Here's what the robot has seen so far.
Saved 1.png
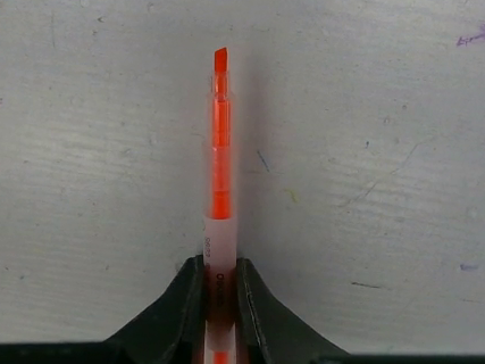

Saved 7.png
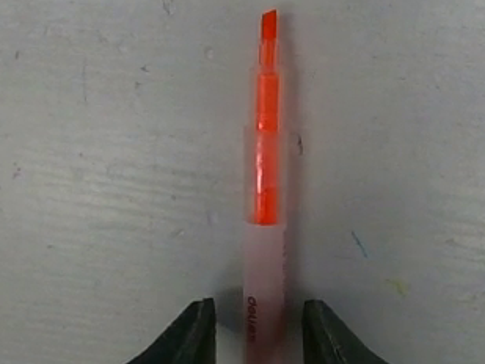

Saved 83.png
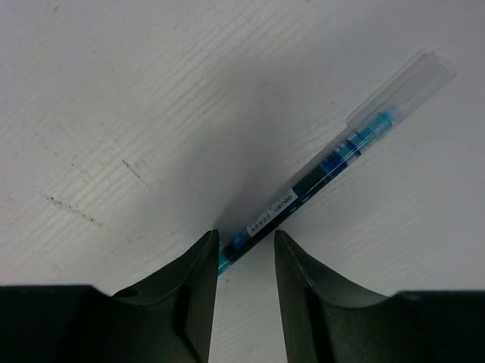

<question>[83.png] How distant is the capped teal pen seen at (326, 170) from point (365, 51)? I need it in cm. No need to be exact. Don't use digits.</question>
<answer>five centimetres</answer>
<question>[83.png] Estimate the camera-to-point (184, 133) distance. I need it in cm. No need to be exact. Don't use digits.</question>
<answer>fourteen centimetres</answer>
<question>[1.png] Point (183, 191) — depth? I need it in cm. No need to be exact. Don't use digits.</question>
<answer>fourteen centimetres</answer>
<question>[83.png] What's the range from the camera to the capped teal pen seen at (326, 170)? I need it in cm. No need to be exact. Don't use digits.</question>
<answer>fourteen centimetres</answer>
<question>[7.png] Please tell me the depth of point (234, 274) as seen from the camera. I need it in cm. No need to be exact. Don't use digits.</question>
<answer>fifteen centimetres</answer>
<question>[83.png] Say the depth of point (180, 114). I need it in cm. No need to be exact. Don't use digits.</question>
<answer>thirteen centimetres</answer>
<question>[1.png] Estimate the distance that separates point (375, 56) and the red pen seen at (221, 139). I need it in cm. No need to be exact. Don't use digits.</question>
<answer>five centimetres</answer>
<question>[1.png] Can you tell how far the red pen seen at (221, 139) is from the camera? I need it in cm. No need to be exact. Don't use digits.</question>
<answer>thirteen centimetres</answer>
